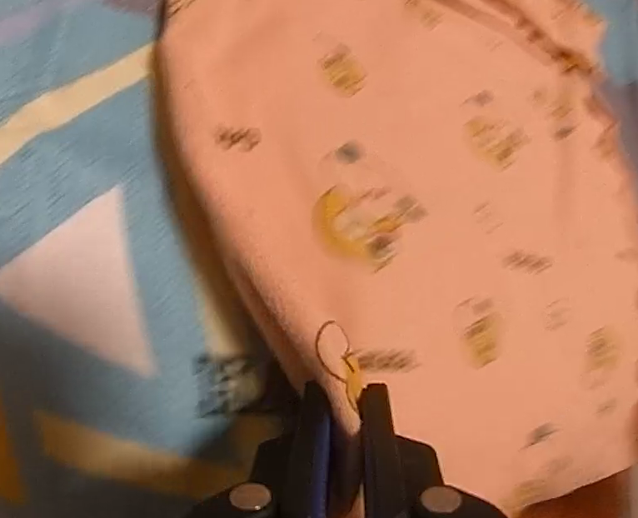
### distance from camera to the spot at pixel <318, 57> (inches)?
roughly 7.3 in

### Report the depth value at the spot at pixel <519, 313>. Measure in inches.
roughly 8.3 in

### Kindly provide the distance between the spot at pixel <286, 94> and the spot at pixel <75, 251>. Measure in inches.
roughly 3.5 in

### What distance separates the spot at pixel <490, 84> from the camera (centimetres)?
roughly 26.2 cm

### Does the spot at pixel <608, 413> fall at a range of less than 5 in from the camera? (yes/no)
no

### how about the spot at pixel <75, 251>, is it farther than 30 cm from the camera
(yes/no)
no

